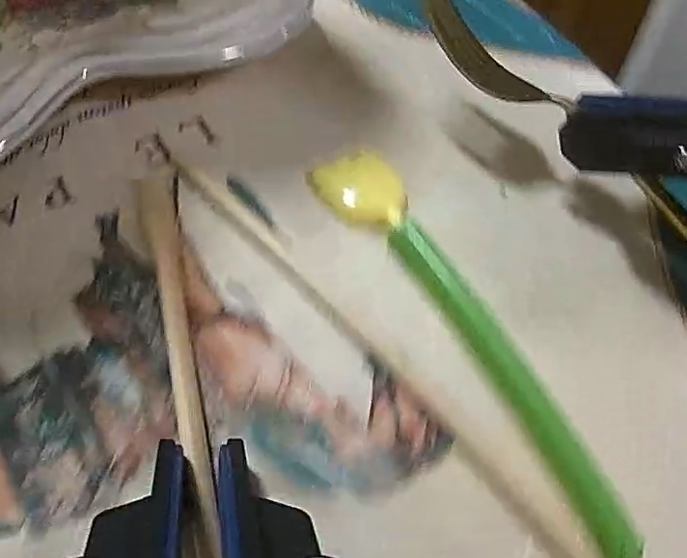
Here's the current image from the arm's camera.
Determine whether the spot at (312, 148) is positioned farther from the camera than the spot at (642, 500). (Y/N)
Y.
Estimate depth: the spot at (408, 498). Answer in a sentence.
In camera coordinates, the spot at (408, 498) has a depth of 0.126 m.
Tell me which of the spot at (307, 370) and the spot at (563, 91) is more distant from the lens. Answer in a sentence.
Between the spot at (563, 91) and the spot at (307, 370), the one that lies farther from the camera is the spot at (563, 91).
